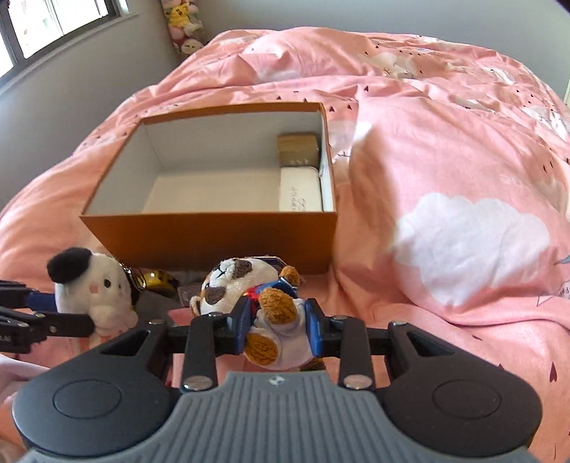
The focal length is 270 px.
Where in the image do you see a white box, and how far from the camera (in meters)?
(300,191), 0.377 meters

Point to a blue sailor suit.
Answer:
(254,296)

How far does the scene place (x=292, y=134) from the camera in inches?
16.01

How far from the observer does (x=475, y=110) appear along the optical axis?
42.0 cm

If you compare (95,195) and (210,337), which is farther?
(95,195)

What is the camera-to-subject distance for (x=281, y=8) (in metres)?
1.489

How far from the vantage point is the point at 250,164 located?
0.457 m

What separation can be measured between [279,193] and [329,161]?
5.23 inches

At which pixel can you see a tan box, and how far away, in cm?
(297, 148), 38.8 cm

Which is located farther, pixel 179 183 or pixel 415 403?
pixel 179 183

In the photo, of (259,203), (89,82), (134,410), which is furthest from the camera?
(89,82)

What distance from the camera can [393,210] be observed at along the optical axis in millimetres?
274

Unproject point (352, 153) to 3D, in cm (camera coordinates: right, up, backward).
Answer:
(10.6, 12.1, -40.5)

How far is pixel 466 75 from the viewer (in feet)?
2.110

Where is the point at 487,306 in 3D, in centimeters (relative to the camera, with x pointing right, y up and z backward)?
(18.7, -6.7, -19.3)

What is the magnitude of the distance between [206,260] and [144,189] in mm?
205

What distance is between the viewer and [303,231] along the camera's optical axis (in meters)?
0.262

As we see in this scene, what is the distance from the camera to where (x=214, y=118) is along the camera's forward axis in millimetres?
390

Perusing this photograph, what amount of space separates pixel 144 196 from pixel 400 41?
1.091 m

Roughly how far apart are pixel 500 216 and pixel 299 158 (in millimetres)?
283
